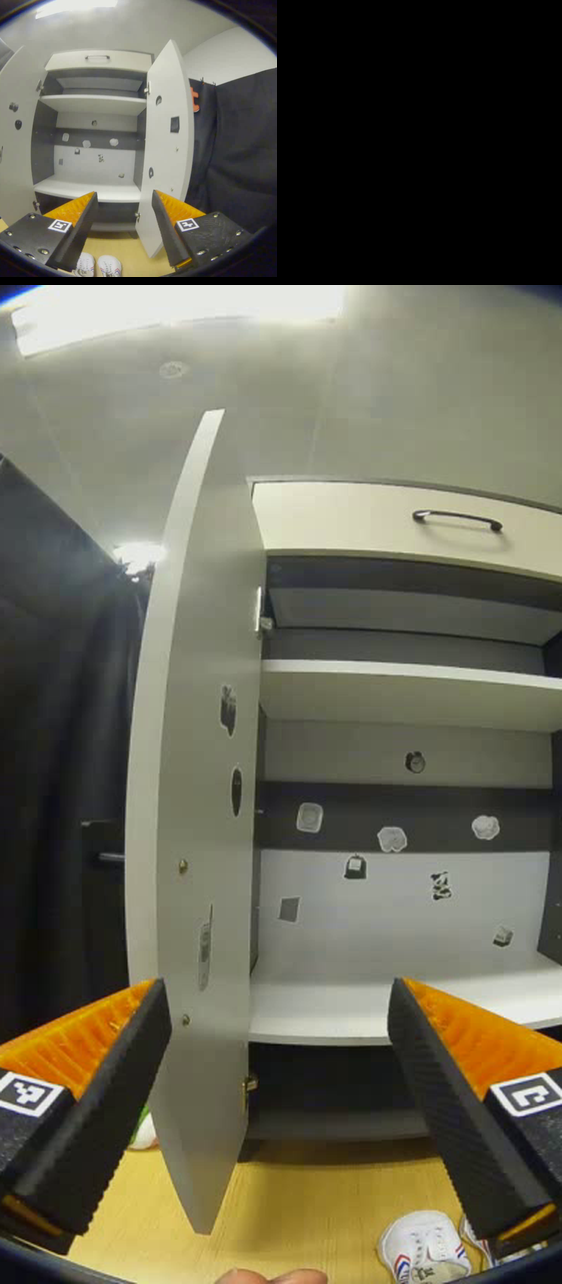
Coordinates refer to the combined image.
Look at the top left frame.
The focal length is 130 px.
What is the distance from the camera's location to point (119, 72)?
1.625 feet

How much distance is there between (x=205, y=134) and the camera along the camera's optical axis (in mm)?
892

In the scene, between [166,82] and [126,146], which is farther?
[126,146]

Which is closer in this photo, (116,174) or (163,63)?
(163,63)

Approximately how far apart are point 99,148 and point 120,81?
446mm

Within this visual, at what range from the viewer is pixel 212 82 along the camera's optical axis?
1.153m

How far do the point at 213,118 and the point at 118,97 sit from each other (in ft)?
2.805

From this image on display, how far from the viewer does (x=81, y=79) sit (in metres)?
0.540

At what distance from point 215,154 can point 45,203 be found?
120.8 centimetres

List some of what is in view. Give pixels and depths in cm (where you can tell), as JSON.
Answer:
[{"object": "pale wood floor", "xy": [124, 246]}, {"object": "dark handle", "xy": [108, 57], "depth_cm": 43.7}]

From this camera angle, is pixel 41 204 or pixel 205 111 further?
pixel 205 111

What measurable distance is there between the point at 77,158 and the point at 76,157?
0.010 meters

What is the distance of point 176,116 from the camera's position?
0.880 ft

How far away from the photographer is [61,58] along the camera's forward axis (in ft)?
1.231

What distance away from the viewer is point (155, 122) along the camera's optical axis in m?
0.391

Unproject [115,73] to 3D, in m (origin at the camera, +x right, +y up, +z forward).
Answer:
(-0.100, 0.348, 0.498)

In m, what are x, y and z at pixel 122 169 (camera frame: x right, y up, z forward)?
(-0.094, -0.212, 0.718)

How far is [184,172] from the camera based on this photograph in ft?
0.729
